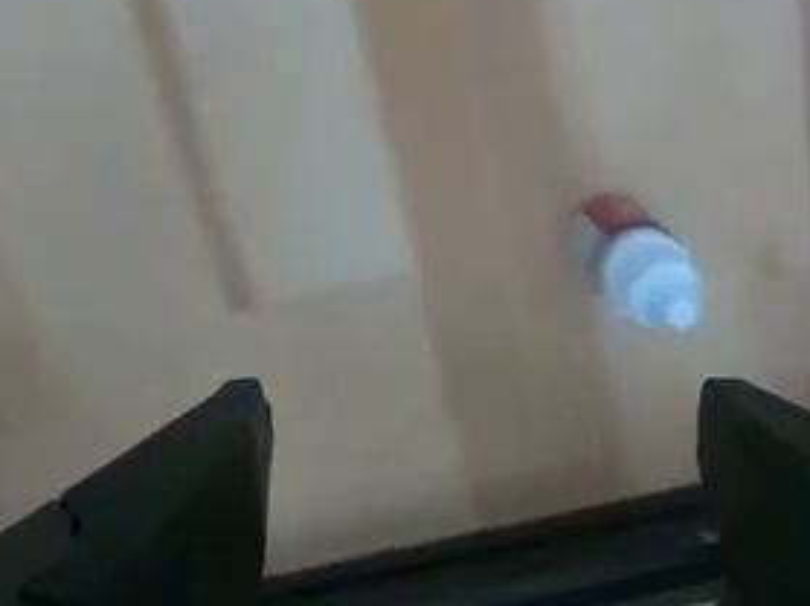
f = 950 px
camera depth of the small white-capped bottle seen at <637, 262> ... 0.174 meters
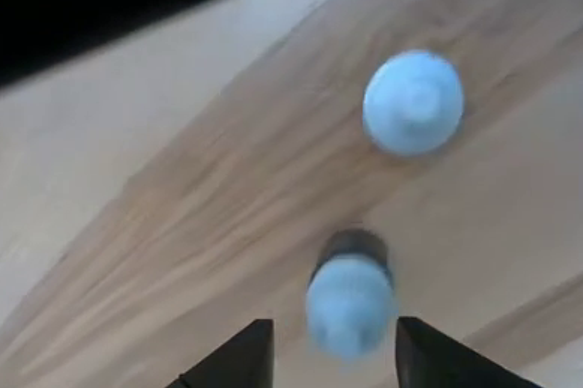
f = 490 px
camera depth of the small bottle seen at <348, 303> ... 0.109 meters
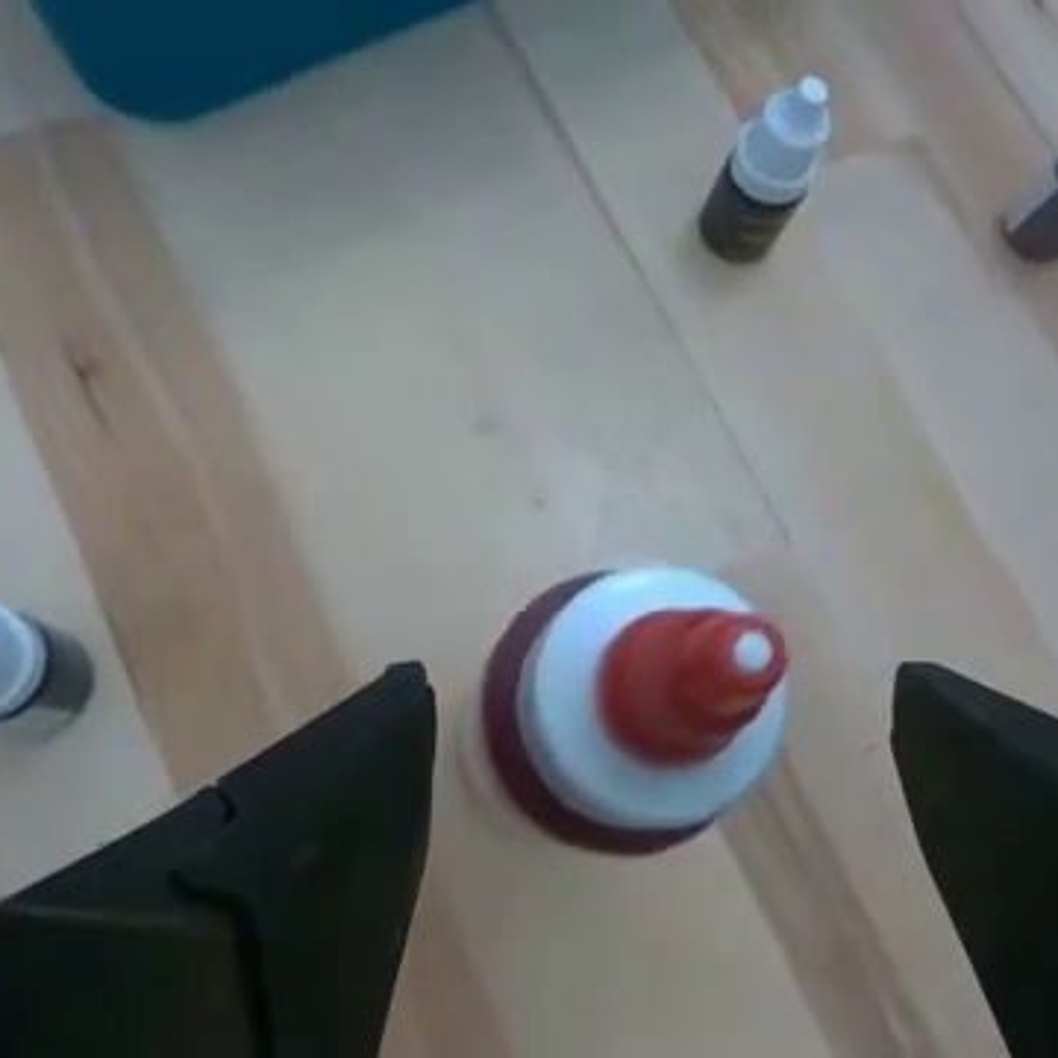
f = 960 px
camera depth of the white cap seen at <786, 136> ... 0.189 meters
